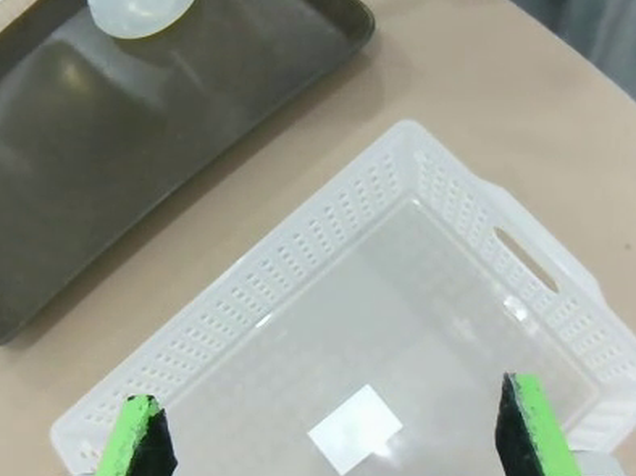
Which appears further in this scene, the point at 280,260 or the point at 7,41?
the point at 7,41

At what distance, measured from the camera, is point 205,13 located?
0.485 meters

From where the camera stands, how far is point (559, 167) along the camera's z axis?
1.282ft

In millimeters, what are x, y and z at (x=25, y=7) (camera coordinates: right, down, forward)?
(-314, -251, 541)

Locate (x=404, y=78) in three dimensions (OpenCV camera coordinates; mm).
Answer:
(66, -123, 434)

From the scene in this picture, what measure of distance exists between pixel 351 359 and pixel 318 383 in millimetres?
26

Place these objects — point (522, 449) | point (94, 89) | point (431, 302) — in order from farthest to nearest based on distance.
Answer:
point (94, 89), point (431, 302), point (522, 449)

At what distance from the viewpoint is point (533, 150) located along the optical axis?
1.304 ft

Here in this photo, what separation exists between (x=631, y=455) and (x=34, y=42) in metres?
0.616

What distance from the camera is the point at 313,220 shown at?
0.343 metres

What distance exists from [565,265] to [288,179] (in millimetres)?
208

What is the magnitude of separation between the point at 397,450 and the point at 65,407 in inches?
9.64

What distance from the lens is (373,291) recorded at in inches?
15.13

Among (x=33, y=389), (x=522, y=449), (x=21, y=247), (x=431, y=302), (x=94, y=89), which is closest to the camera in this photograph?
(x=522, y=449)

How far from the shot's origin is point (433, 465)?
1.124 feet

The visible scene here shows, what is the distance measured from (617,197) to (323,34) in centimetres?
25.9

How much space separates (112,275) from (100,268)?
0.038 feet

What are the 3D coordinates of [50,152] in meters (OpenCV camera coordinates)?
(-0.231, -0.076, 0.467)

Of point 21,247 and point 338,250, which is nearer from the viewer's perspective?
point 338,250

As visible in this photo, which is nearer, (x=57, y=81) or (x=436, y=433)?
(x=436, y=433)

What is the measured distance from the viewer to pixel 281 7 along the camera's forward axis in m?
0.472

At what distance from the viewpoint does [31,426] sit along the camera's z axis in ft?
1.301

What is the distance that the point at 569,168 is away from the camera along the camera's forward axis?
38.9 centimetres
